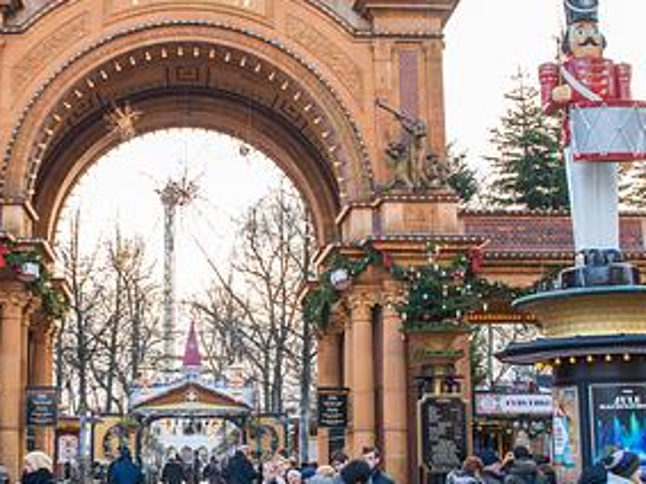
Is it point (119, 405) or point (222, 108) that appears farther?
point (119, 405)

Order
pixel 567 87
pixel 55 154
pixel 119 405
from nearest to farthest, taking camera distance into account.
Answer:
pixel 567 87
pixel 55 154
pixel 119 405

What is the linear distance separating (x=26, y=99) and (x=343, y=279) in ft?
24.7

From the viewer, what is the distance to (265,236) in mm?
44075

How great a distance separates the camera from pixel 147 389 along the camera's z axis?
35429 mm

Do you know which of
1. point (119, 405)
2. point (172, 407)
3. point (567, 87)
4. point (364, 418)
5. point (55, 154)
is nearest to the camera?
point (567, 87)

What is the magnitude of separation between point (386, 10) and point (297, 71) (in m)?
2.31

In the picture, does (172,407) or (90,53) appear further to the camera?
(172,407)

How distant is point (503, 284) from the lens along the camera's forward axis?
24.7m

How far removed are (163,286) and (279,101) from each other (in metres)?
24.3

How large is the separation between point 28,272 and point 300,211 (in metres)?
21.4

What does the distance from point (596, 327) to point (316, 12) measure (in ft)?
47.2

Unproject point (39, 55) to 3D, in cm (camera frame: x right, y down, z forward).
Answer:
(-592, -391, 2381)

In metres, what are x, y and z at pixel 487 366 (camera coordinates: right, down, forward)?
(6.88, 5.26, 49.83)

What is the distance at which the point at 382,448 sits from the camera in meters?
22.9

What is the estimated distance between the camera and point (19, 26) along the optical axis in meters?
23.8

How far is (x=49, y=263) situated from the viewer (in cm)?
2550

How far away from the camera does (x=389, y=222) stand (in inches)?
918

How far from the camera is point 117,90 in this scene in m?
26.3

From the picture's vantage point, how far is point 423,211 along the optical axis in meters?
23.5

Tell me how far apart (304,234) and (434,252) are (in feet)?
61.5

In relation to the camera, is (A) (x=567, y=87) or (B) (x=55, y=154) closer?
(A) (x=567, y=87)

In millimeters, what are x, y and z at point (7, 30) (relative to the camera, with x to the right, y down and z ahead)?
(-6595, -4435, 23758)
